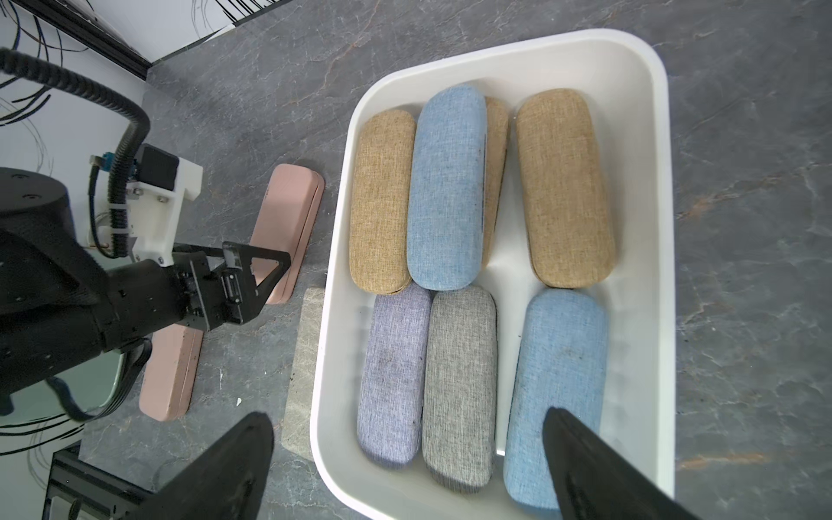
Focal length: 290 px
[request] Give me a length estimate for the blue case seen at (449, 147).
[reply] 155 millimetres
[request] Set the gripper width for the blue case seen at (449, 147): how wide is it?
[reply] 59 millimetres
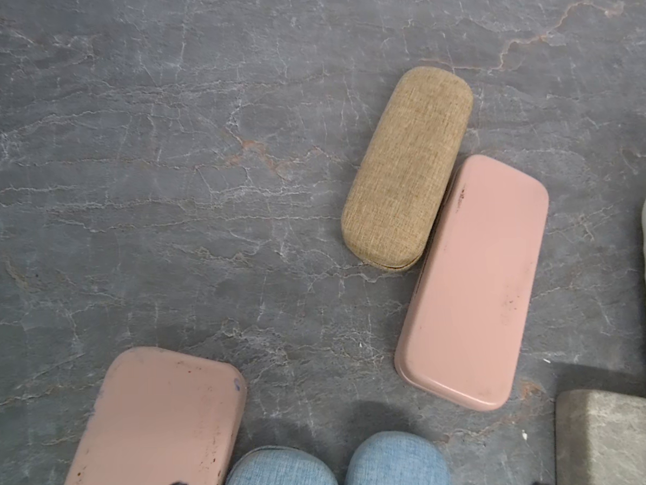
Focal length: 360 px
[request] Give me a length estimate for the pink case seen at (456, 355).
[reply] 162 millimetres
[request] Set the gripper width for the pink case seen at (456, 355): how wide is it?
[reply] 72 millimetres
